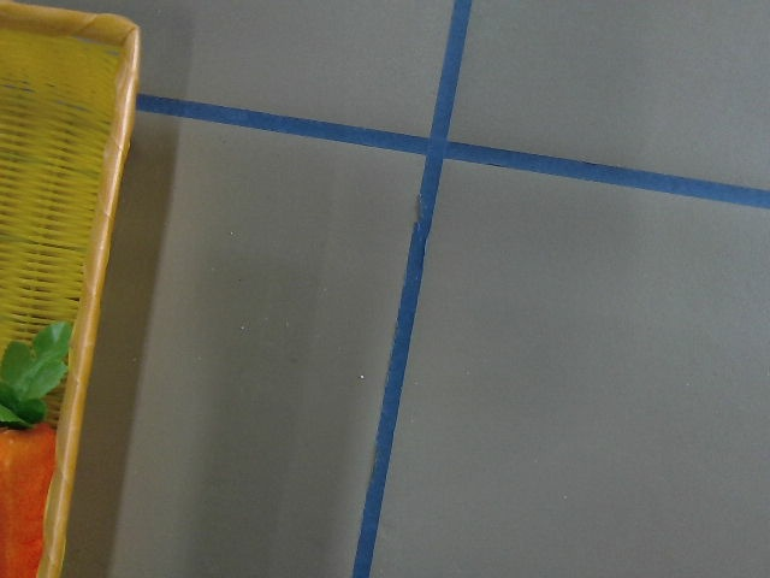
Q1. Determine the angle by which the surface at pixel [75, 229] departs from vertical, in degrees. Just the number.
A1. 84

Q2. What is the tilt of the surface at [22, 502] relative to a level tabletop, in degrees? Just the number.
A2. 16

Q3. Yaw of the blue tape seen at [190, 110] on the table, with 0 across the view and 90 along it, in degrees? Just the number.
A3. 9

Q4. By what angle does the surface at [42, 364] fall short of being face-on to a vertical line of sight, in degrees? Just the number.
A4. 21

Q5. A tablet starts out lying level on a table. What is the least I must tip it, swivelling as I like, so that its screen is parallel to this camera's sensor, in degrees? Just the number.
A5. 4

